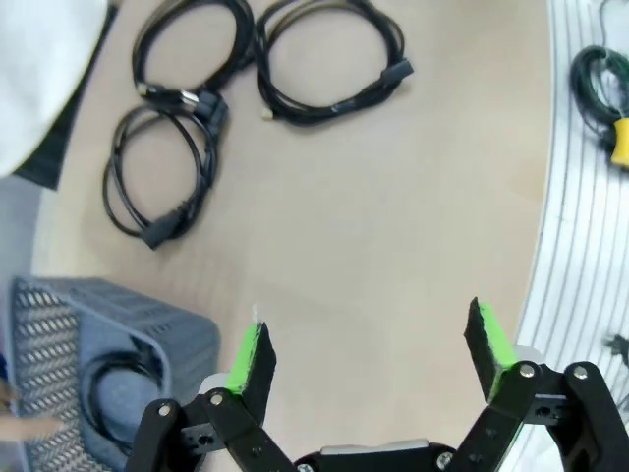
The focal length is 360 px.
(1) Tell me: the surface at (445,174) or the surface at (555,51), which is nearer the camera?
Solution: The surface at (445,174)
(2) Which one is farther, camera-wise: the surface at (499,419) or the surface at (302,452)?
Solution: The surface at (302,452)
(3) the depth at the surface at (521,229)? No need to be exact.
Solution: About 327 millimetres
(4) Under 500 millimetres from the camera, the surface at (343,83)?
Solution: Yes
